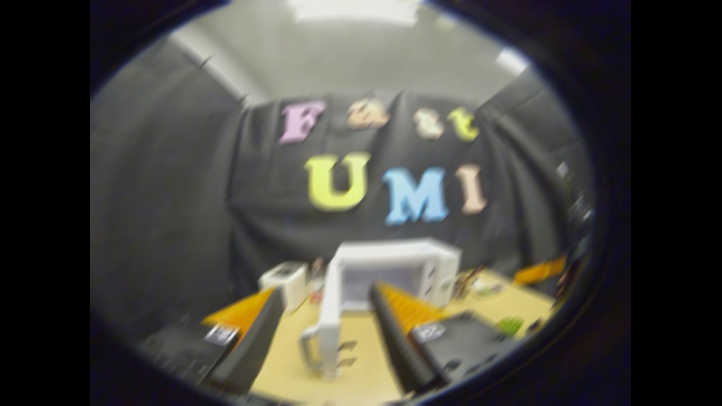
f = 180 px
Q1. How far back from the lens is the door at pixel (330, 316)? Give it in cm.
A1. 22.6 cm.

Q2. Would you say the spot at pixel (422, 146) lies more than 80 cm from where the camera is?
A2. Yes.

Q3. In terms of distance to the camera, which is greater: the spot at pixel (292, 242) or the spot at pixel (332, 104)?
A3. The spot at pixel (332, 104).

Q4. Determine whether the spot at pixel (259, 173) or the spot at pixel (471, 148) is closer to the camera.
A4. The spot at pixel (259, 173).

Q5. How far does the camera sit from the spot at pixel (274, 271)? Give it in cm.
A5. 61.2 cm.

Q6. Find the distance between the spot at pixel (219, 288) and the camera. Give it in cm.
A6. 65.0 cm.

